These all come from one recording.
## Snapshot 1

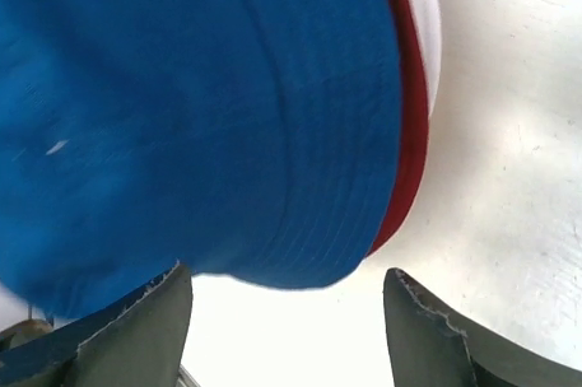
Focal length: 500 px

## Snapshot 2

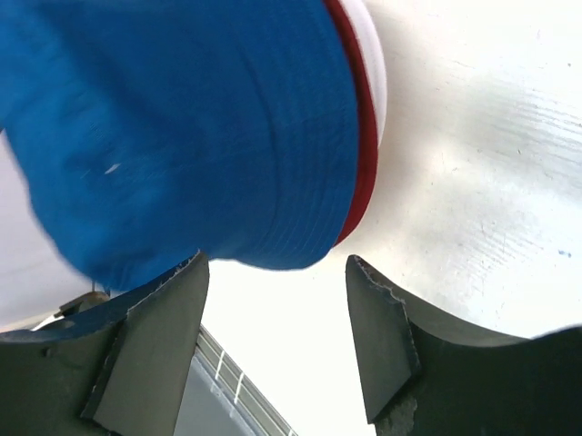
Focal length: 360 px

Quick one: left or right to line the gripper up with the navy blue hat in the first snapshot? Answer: left
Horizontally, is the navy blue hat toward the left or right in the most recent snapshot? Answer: left
